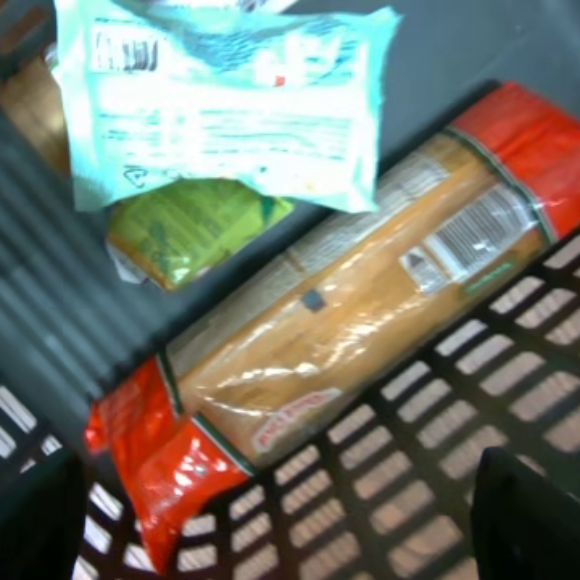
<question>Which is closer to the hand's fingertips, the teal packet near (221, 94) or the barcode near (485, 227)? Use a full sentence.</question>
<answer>Of the teal packet near (221, 94) and the barcode near (485, 227), the one with less distance to the fingertips is the teal packet.</answer>
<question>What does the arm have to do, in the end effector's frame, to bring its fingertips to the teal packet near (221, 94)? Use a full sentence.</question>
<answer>Move the gripper 1.8 centimeters left, 5.3 centimeters up and 13.7 centimeters forward.</answer>
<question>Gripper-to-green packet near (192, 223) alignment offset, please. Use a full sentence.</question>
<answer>The horizontal and vertical correction to target the green packet near (192, 223) is 3.3 centimeters left and 0.0 centimeters up.</answer>
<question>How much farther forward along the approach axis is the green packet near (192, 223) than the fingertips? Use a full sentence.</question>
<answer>The remaining forward travel before the fingers are even with the green packet near (192, 223) is 14.2 centimeters.</answer>
